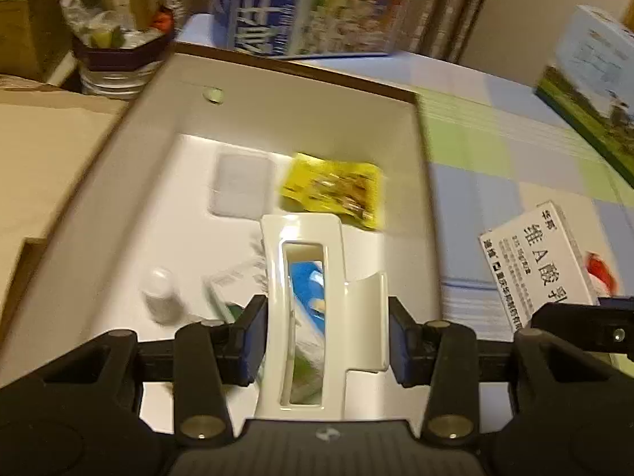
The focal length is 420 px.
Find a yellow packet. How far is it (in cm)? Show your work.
Location: (332, 189)
Edges: (286, 175), (380, 199)
Span in the image = √((380 − 286)² + (199 − 175)²) = 97 px
True span ≈ 9.9 cm
Distance from the camera = focal length × true span / span in the image = 420 × 9.9 / 97 = 42.9 cm
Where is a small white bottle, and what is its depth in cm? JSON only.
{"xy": [162, 294], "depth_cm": 27.4}
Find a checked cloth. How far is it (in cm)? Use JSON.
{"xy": [507, 149], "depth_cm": 57.1}
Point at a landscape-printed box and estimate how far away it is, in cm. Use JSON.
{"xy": [621, 92], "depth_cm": 56.3}
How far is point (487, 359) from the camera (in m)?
0.088
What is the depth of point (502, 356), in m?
0.087
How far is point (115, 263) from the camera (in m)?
0.326
